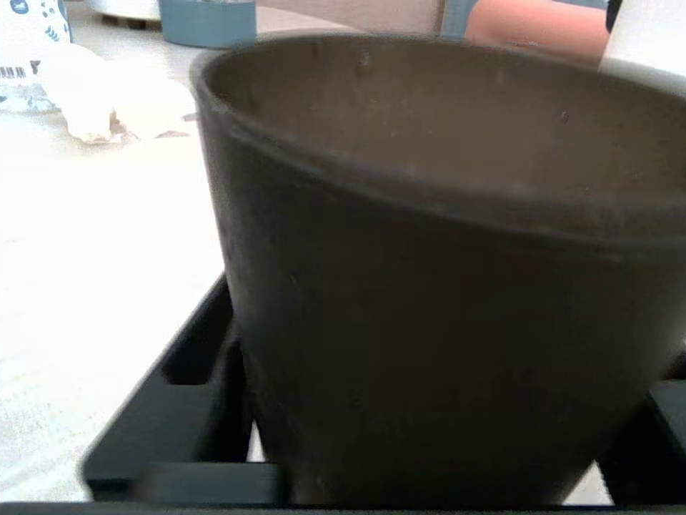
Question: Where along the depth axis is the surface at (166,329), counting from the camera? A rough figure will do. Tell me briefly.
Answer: About 21cm from the camera.

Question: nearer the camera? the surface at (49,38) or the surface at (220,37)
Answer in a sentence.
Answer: I'd say the surface at (49,38).

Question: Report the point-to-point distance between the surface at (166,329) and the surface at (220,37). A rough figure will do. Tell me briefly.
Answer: Straight line: 53cm.

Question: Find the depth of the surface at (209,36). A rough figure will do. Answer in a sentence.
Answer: It's 63cm away.

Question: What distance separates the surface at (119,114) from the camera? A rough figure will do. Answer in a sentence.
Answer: The camera is 35cm from the surface at (119,114).

